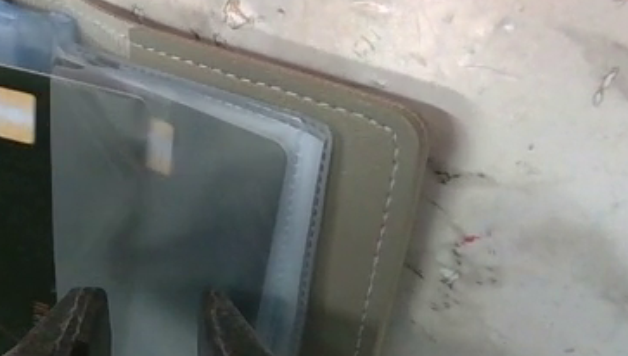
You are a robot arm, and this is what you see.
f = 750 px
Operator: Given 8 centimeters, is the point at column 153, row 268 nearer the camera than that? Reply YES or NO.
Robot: NO.
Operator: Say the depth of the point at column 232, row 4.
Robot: 13.6 centimeters.
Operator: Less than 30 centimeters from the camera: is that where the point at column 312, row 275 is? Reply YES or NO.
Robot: YES.
